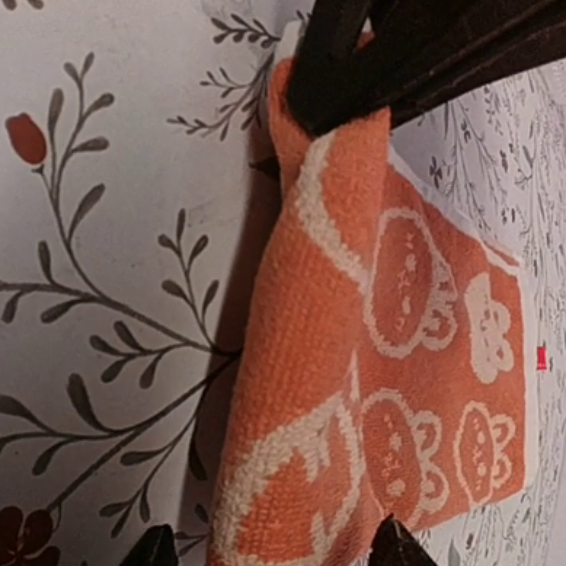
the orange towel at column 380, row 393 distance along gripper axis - 5.5 centimetres
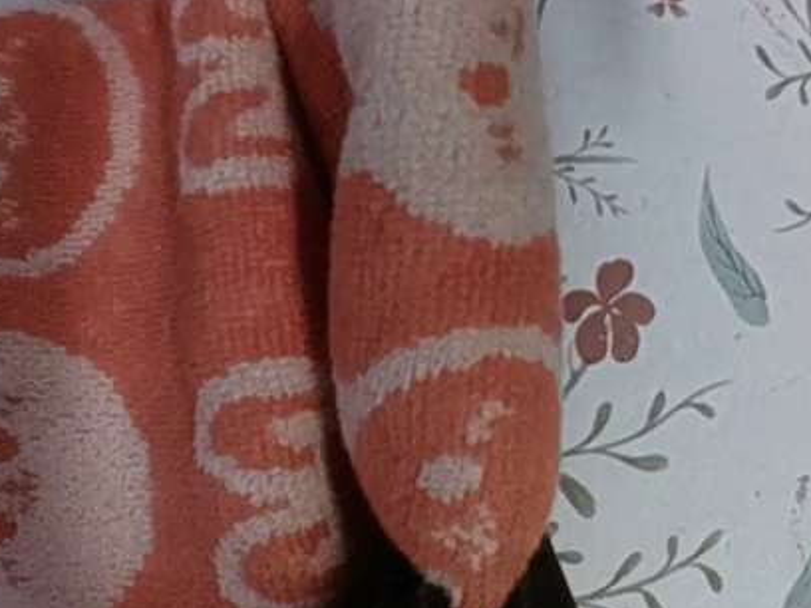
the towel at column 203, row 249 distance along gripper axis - 1.3 centimetres
